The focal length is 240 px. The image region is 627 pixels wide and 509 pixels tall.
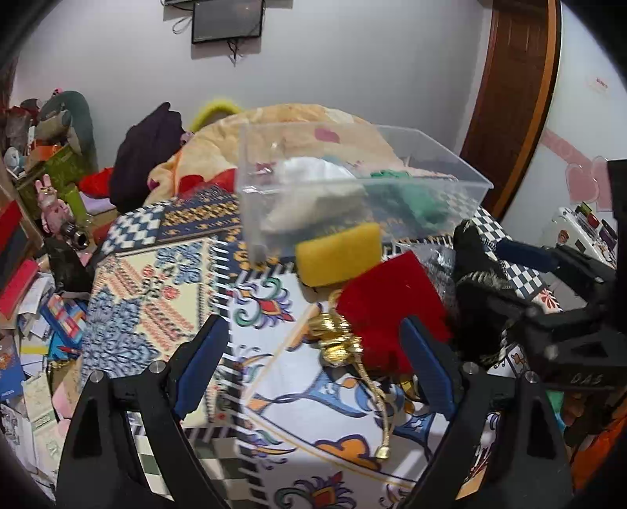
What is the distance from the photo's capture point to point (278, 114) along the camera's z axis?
2.321ft

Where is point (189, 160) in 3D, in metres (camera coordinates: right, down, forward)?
(-0.354, -0.262, 0.583)

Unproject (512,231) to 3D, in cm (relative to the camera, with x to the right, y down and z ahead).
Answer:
(119.2, -12.8, 107.9)

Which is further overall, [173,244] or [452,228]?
[452,228]

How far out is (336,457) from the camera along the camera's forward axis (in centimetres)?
10.4

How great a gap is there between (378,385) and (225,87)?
159.3cm

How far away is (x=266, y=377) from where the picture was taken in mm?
140

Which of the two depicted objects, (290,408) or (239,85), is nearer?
(290,408)

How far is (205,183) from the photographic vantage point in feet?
1.35

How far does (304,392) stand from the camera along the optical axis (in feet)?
0.44

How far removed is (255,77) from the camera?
45.38 inches

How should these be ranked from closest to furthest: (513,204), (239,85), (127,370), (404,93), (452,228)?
(127,370), (452,228), (513,204), (239,85), (404,93)

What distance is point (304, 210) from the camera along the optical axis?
173 mm

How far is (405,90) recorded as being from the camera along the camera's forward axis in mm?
1452

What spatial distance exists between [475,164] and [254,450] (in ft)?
8.26

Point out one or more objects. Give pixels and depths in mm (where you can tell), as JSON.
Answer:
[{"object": "screen", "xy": [227, 19]}, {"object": "brown door", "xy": [513, 98]}, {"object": "peach blanket", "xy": [297, 116], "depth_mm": 717}, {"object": "yellow sponge", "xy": [338, 255], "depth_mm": 171}, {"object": "red velvet pouch", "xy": [387, 309], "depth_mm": 144}, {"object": "clear plastic box", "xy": [450, 183]}]

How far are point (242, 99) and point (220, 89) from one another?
6.31 inches

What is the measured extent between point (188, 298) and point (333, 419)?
0.14m
